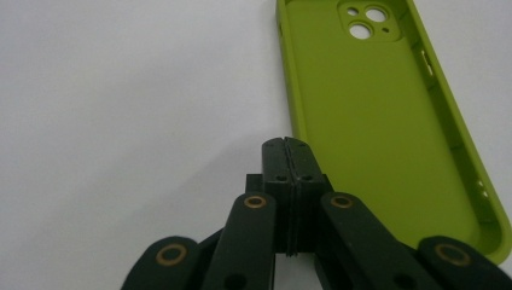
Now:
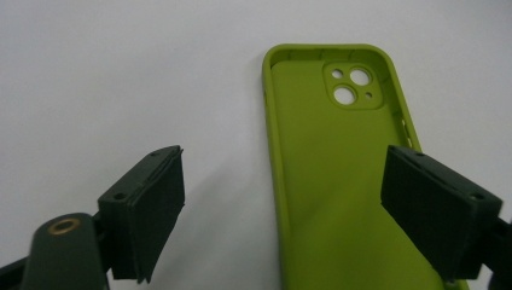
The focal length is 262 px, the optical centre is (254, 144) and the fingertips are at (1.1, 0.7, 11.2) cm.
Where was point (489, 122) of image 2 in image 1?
out of view
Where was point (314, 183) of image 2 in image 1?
[332, 108]
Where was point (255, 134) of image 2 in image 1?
[270, 65]
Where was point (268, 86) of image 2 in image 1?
[283, 18]
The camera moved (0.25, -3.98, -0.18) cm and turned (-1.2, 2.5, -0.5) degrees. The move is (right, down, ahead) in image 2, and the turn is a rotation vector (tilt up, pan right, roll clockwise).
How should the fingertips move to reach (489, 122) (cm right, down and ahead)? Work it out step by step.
In image 1: out of view, so can't triangulate
Depth by eye ≈ 15.5 cm
Right of the camera = (x - centre x) · depth / focal length = (489 - 254) · 15.5 / 262 = 13.9 cm
Down from the camera = (y - centre y) · depth / focal length = (122 - 144) · 15.5 / 262 = -1.3 cm
From the fingertips = (right, down, depth) - fingertips = (13.9, -1.3, 15.5) - (1.1, 0.7, 11.2) = (12.8, -2.0, 4.3) cm
Is that point where the fingertips would close? no
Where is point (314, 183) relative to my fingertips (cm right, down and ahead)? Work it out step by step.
In image 1: (332, 108)
Lens distortion: small
With the camera's turn undone = (332, 108) rotated by (1.2, -2.5, 0.5) degrees = (320, 103)
Disparity in y = 103 - 183 = -80 px
Pixels from centre = 103 - 144 = -41 px
Depth = (focal length · move down - pixels from centre · move ahead) / disparity = (262 · (-3.98) - (-41) · (-0.18)) / (-80) = (-1042.76 - 7.38) / (-80) = -1050.14 / (-80) = 13.1 cm
Right of the camera = (x - centre x) · depth / focal length = (314 - 254) · 13.1 / 262 = 3.0 cm
Down from the camera = (y - centre y) · depth / focal length = (183 - 144) · 13.1 / 262 = 1.9 cm
From the fingertips = (right, down, depth) - fingertips = (3.0, 1.9, 13.1) - (1.1, 0.7, 11.2) = (1.9, 1.2, 1.9) cm
Is that point where the fingertips would close? maybe
